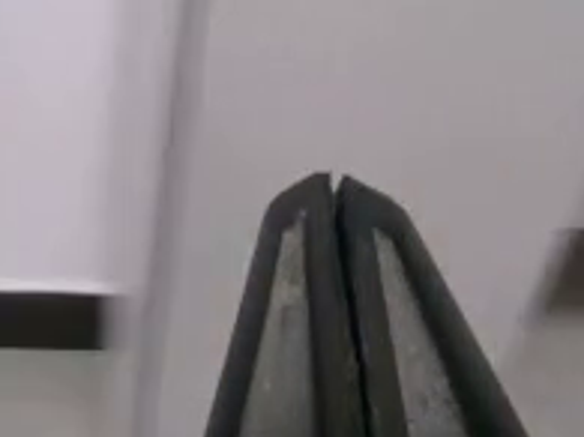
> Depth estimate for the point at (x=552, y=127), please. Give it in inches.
About 20.5 inches.
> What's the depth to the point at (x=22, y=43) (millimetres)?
About 720 millimetres.
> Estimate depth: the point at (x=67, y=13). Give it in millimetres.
About 711 millimetres.
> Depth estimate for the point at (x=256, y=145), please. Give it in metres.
About 0.492 metres.
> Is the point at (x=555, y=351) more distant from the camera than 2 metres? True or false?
False.
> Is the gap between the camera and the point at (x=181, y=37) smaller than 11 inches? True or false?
False.
